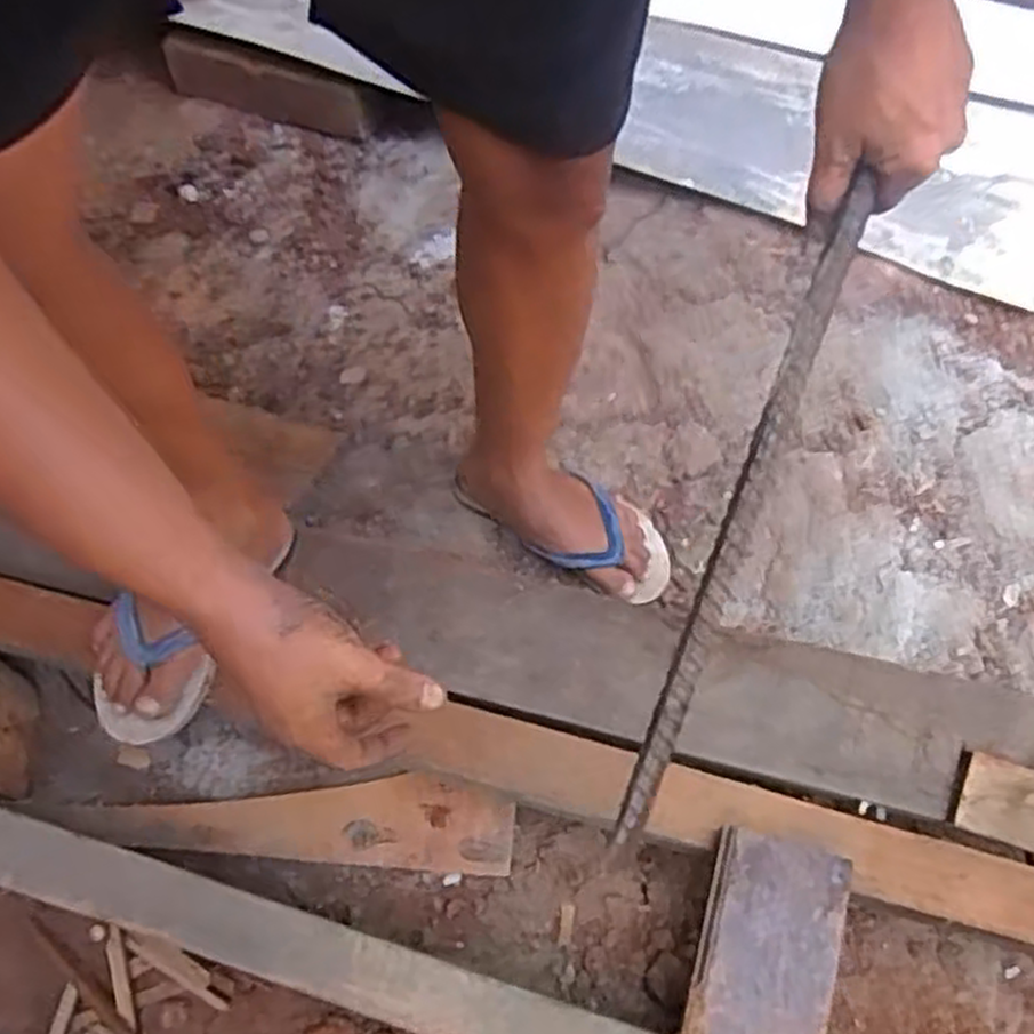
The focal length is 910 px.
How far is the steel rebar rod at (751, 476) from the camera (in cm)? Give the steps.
Endpoints: (866, 168), (618, 856)
Real size ≈ 42.4 cm
Size in the image = √((866 - 618)² + (856 - 168)²) = 731 px
Distance = focal length · real size / size in the image = 910 · 42.4 / 731 = 52.8 cm
